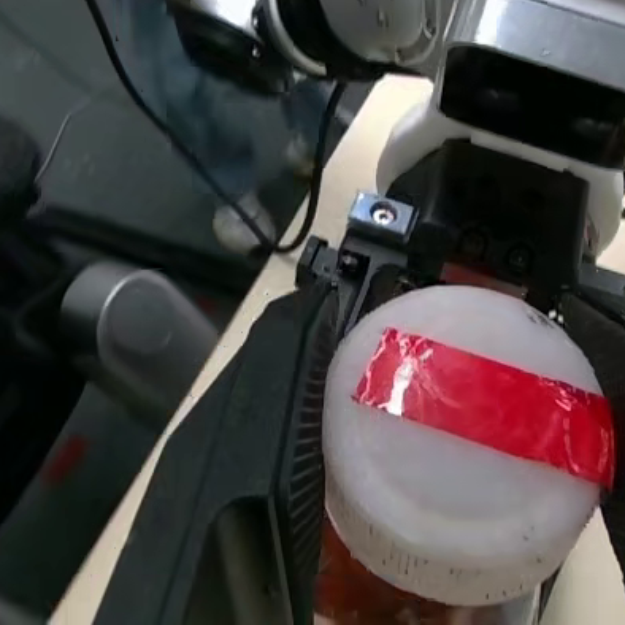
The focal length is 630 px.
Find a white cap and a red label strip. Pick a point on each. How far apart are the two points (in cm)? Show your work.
White cap: at (463, 522), depth: about 7.2 cm
Red label strip: at (524, 414), depth: about 7.3 cm
Gap in the image plane: about 1.4 cm
Depth gap = 7.3 - 7.2 = 0.1 cm
Straight-line distance = sqrt(gap in the image plane^2 + depth gap^2) = sqrt(1.4^2 + 0.1^2) = 1.4 cm
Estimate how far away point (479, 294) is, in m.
0.088
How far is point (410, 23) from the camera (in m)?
0.220
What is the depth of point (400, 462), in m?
0.074
